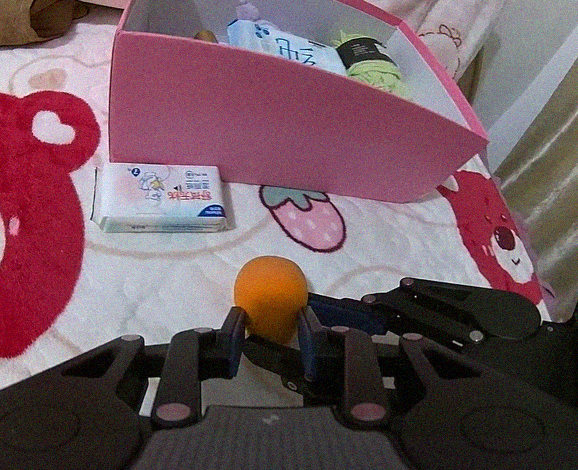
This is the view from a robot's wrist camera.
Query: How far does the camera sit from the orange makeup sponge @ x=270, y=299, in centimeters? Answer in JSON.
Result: {"value_cm": 15.3}
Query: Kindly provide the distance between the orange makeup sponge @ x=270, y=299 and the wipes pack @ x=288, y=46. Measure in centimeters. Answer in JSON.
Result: {"value_cm": 23.7}
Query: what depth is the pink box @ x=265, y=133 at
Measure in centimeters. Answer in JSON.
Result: {"value_cm": 19.7}
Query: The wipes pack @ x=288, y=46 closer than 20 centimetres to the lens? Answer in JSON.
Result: {"value": false}
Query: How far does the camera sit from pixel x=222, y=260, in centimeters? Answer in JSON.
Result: {"value_cm": 20.3}
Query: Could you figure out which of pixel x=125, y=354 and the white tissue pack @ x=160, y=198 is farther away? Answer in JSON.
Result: {"value": "white tissue pack @ x=160, y=198"}
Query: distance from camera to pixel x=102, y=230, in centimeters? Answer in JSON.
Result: {"value_cm": 17.6}
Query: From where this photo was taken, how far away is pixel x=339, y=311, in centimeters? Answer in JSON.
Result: {"value_cm": 17.2}
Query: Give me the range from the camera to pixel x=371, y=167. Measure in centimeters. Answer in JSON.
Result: {"value_cm": 24.9}
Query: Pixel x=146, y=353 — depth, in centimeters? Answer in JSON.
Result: {"value_cm": 8.9}
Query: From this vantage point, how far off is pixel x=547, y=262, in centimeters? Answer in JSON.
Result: {"value_cm": 59.6}
